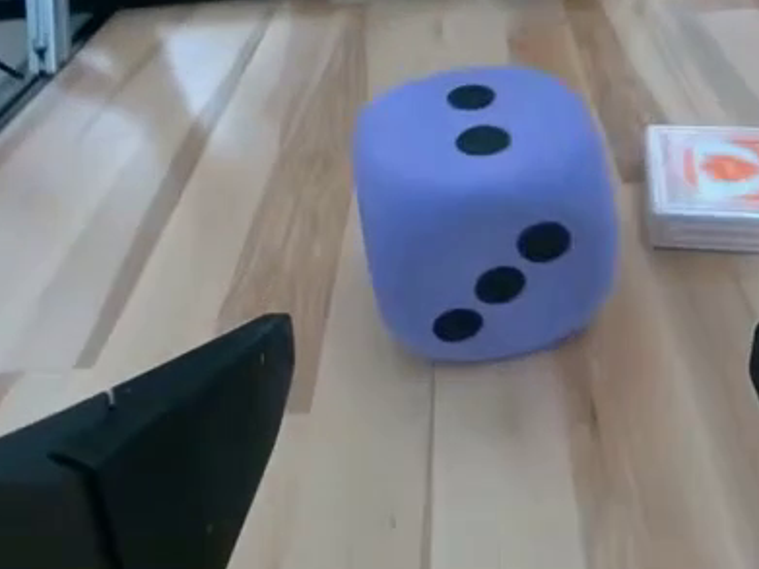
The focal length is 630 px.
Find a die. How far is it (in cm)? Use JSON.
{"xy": [480, 158], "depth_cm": 19.1}
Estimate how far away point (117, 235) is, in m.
0.304
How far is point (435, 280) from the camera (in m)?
0.199
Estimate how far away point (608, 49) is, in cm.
40.7
